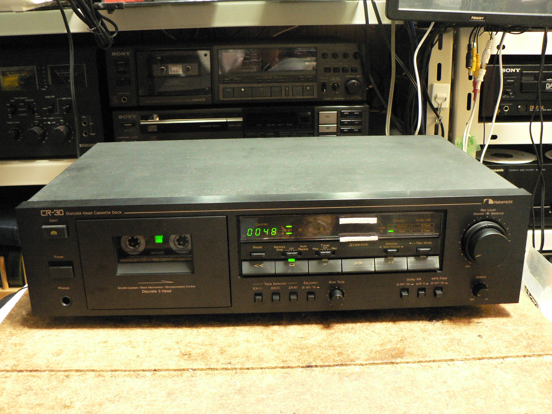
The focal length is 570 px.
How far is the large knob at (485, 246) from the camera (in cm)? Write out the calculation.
Edges: (463, 243), (508, 243)
True size ≈ 3.9 cm
Size in pixels = 508 - 463 = 45 px
Depth = focal length * true size / size in pixels = 570 * 3.9 / 45 = 49.4 cm
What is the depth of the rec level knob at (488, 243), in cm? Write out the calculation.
Edges: (462, 242), (508, 242)
True size ≈ 3.9 cm
Size in pixels = 508 - 462 = 46 px
Depth = focal length * true size / size in pixels = 570 * 3.9 / 46 = 48.3 cm
